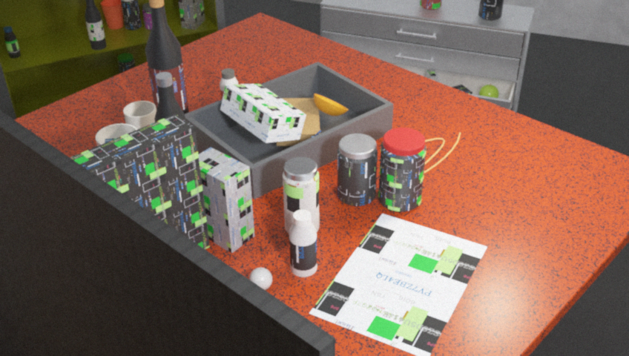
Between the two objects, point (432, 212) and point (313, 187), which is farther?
point (432, 212)

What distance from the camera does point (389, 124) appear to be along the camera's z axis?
1.677 m

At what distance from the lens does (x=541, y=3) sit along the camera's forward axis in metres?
3.659

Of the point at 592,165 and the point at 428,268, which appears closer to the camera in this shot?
the point at 428,268

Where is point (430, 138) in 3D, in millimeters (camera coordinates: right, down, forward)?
(258, -88, 1676)

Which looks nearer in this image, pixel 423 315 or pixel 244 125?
pixel 423 315

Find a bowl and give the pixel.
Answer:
(328,106)

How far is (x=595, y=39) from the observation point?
367.1 centimetres

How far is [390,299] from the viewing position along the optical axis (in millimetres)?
1277

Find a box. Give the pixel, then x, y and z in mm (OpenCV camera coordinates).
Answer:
[226,199], at (-152, 38, 1302)

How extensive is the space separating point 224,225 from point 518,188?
0.604 metres

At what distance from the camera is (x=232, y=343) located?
2.464ft

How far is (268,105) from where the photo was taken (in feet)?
5.159

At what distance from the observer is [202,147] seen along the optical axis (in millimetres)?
1603

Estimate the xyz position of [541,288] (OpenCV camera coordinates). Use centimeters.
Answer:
(39.0, 19.0, 129.4)

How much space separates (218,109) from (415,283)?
0.625 meters

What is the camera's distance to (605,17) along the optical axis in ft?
11.790

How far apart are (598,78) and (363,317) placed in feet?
8.312

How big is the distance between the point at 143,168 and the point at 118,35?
6.775ft
